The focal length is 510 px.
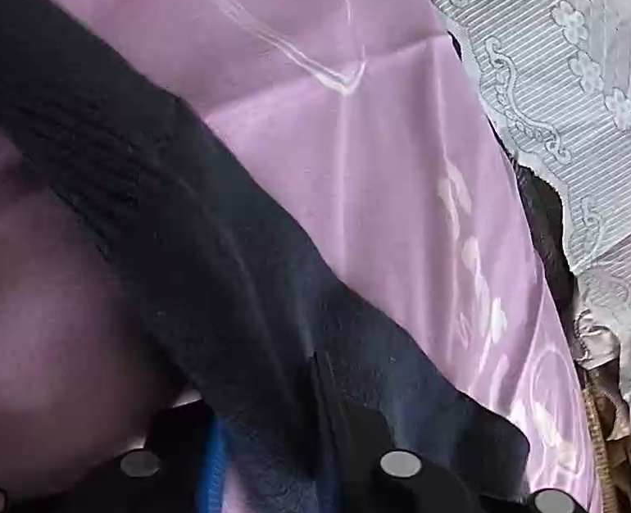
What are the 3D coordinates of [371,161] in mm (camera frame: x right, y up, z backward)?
(28, 46, -243)

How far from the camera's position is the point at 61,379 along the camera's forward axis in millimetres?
91

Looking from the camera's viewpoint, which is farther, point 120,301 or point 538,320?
point 538,320

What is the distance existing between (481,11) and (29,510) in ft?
2.056

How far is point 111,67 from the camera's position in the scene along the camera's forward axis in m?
0.107

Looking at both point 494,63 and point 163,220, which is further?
point 494,63

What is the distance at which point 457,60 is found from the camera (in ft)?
1.527

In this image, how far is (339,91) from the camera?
239mm

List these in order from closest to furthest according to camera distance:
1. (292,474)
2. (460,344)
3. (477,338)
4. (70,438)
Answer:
(70,438) < (292,474) < (460,344) < (477,338)

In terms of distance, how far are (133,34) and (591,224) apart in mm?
611

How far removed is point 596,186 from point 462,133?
0.303 metres

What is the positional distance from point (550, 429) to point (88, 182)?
0.454 metres

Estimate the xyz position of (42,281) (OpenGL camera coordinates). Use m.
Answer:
(-0.056, -0.005, -0.093)

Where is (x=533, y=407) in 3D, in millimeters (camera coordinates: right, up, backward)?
(193, -132, -400)

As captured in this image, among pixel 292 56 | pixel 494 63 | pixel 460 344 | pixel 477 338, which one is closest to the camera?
pixel 292 56

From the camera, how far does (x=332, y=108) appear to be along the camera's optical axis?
0.226 metres

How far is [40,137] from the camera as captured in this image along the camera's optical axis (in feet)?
0.310

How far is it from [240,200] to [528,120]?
0.540 metres

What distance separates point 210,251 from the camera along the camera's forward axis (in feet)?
0.371

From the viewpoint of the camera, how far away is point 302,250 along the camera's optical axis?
6.30 inches

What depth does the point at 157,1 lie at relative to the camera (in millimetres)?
152

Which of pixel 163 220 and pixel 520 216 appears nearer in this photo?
pixel 163 220

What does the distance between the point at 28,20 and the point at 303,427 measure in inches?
4.49
